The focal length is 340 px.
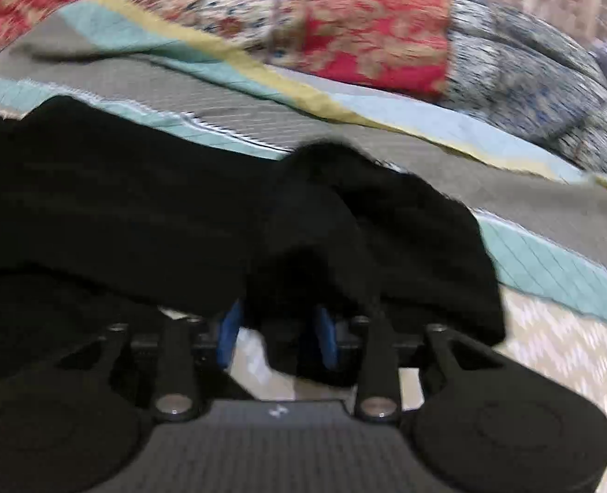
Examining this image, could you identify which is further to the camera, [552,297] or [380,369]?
[552,297]

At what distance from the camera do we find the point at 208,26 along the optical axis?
0.516m

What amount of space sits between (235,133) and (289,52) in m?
0.220

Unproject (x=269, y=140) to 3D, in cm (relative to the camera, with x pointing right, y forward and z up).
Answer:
(-3.9, 39.8, 12.5)

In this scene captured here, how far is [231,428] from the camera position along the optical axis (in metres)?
0.052

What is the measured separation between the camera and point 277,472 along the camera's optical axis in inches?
1.71

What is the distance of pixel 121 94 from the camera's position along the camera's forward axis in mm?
450

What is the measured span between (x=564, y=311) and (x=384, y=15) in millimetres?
503

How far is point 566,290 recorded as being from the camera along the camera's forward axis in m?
0.278

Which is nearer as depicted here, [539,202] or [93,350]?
[93,350]

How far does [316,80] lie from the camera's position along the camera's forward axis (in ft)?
1.679

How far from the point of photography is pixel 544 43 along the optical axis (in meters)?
0.495

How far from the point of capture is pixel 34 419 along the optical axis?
0.042m

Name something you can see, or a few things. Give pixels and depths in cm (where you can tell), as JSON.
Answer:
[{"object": "pants", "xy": [98, 203]}, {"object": "sheet", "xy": [562, 342], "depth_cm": 23.1}]

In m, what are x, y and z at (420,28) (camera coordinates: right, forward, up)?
(0.203, 0.474, 0.357)

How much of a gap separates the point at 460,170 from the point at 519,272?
0.167 m

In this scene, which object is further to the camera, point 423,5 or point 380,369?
point 423,5

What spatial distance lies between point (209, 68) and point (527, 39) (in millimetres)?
621
